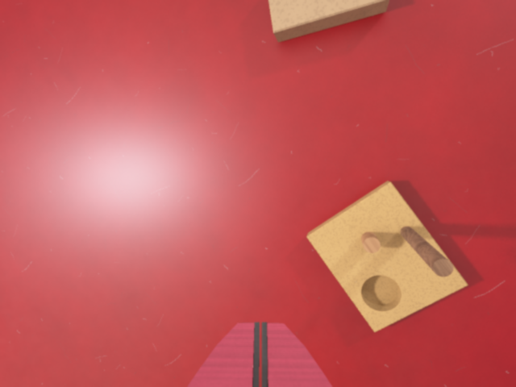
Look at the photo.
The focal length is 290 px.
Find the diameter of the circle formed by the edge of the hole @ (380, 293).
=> Around 0.023 metres
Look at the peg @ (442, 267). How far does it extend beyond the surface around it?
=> Around 0.063 metres
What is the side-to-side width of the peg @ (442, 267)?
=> Around 0.007 metres
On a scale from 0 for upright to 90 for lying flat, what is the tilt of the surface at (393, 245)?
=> Around 90°
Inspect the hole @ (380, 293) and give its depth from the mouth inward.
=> Around 0.009 metres
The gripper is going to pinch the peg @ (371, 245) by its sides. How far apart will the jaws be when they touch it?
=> Around 0.009 metres
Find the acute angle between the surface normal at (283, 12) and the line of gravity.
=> Around 0°
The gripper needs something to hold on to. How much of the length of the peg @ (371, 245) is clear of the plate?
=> Around 0.015 metres
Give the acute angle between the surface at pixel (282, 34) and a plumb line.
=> Around 1°
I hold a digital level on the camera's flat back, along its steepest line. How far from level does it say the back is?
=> Around 16°
